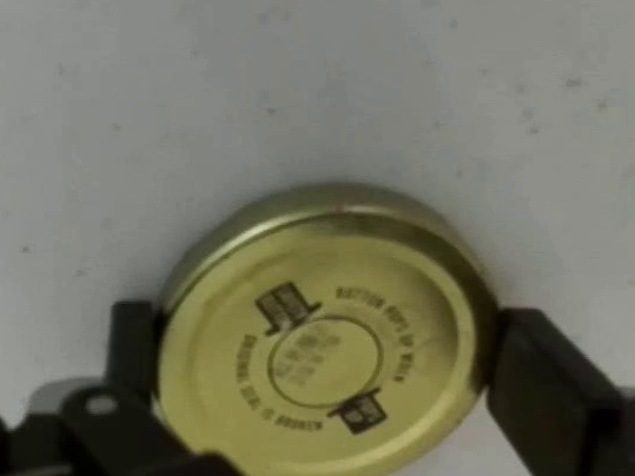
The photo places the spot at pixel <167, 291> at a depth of 16 cm.
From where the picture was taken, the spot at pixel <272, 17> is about 14 cm away.
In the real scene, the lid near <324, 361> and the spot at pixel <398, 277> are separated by 2 cm, point to point.
